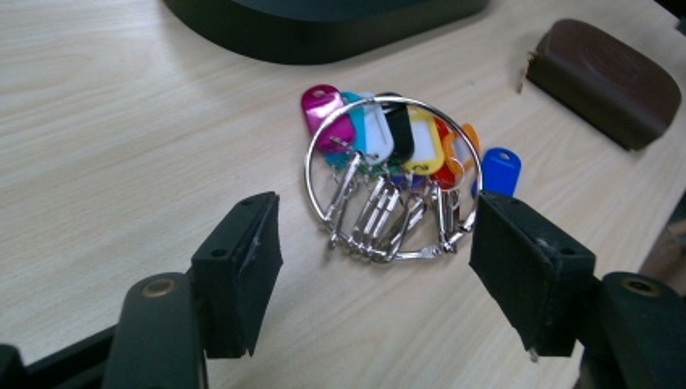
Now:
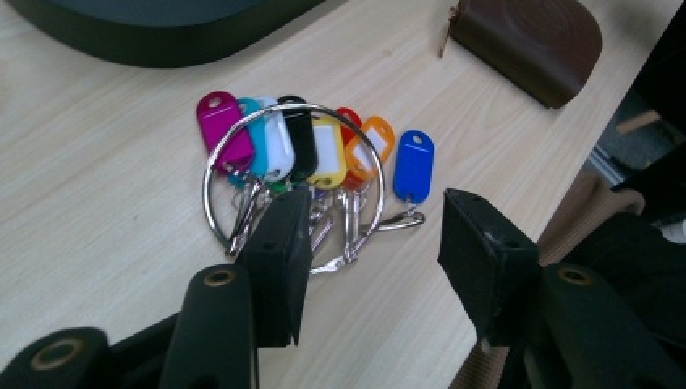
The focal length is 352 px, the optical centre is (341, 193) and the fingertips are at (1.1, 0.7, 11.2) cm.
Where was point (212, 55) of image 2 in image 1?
[319, 58]
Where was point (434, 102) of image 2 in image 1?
[516, 128]
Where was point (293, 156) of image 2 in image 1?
[392, 143]
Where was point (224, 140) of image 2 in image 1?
[326, 122]
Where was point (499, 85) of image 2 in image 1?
[577, 123]
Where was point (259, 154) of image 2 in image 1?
[359, 138]
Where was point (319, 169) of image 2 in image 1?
[415, 156]
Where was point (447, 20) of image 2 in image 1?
[525, 62]
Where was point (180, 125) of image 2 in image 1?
[286, 108]
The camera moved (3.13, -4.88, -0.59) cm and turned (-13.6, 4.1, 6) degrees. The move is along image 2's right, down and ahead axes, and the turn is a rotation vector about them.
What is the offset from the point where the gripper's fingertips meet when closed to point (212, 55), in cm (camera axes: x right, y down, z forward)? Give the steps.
Same point in image 1: (319, 58)
Lens distortion: small
With the camera's turn undone = (319, 58) rotated by (13.6, -4.1, -6) degrees = (268, -46)
Parallax in y = -46 - 55 = -101 px
Pixels from centre = -46 - 193 = -239 px
Depth = (focal length * move down - pixels from centre * move ahead) / parallax = (352 * (-4.88) - (-239) * (-0.59)) / (-101) = (-1717.76 - 141.01) / (-101) = -1858.77 / (-101) = 18.4 cm
Right of the camera = (x - centre x) * depth / focal length = (212 - 341) * 18.4 / 352 = -6.7 cm
Down from the camera = (y - centre y) * depth / focal length = (55 - 193) * 18.4 / 352 = -7.2 cm
Offset = (right, down, depth) - fingertips = (-6.7, -7.2, 18.4) - (1.1, 0.7, 11.2) = (-7.8, -7.9, 7.2) cm
Between the fingers? no
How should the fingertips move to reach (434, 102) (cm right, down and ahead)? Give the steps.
Same point in image 1: (516, 128)
Lens distortion: small
With the camera's turn undone = (516, 128) rotated by (13.6, -4.1, -6) degrees = (486, 22)
Parallax in y = 22 - 102 = -80 px
Pixels from centre = 22 - 193 = -171 px
Depth = (focal length * move down - pixels from centre * move ahead) / parallax = (352 * (-4.88) - (-171) * (-0.59)) / (-80) = (-1717.76 - 100.89) / (-80) = -1818.65 / (-80) = 22.7 cm
Right of the camera = (x - centre x) * depth / focal length = (434 - 341) * 22.7 / 352 = 6.0 cm
Down from the camera = (y - centre y) * depth / focal length = (102 - 193) * 22.7 / 352 = -5.9 cm
Offset = (right, down, depth) - fingertips = (6.0, -5.9, 22.7) - (1.1, 0.7, 11.2) = (4.9, -6.6, 11.5) cm
Between the fingers? no
